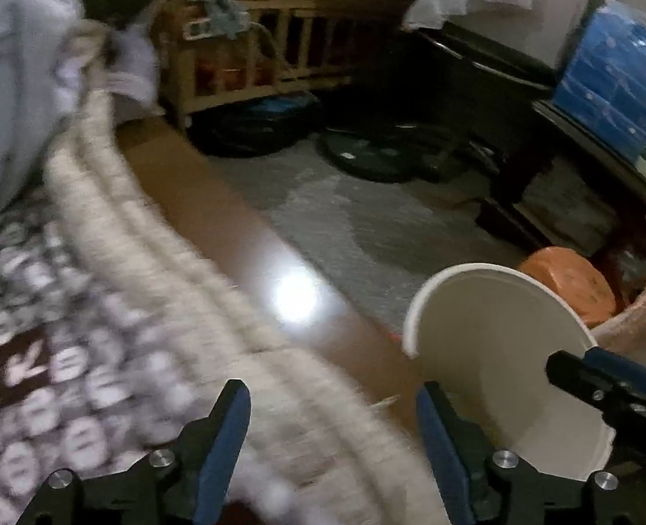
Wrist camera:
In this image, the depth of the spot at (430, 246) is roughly 37.4 in.
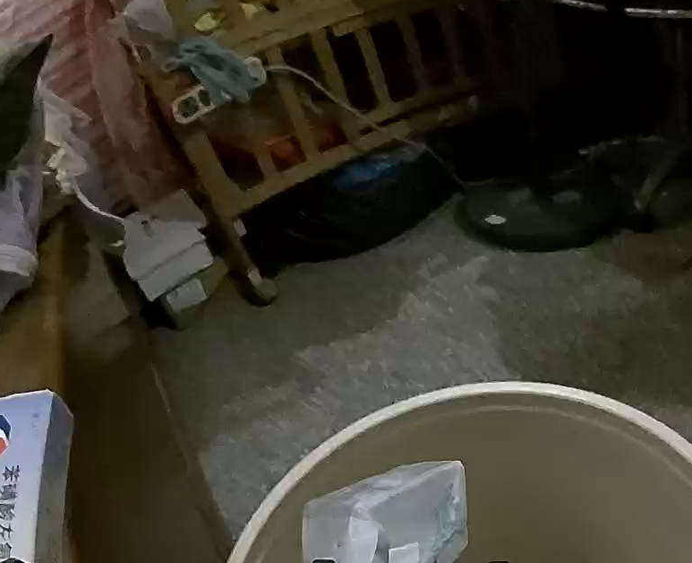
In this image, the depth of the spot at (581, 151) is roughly 45.4 in.
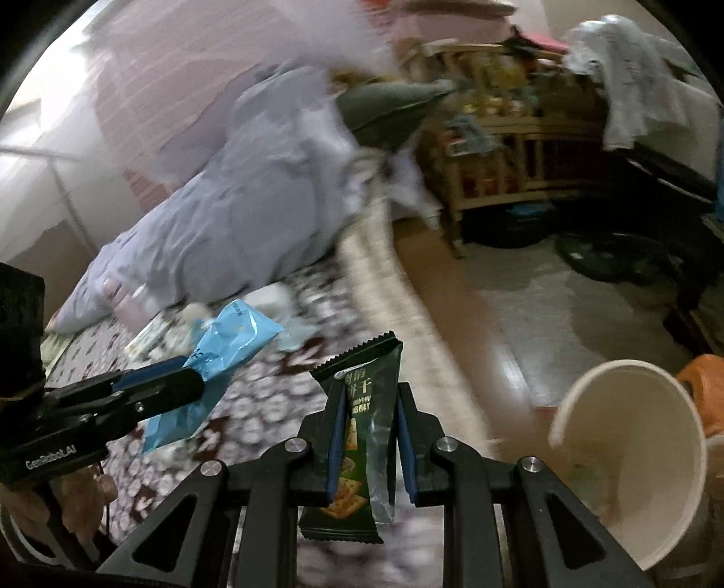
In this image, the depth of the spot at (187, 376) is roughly 4.7 in.
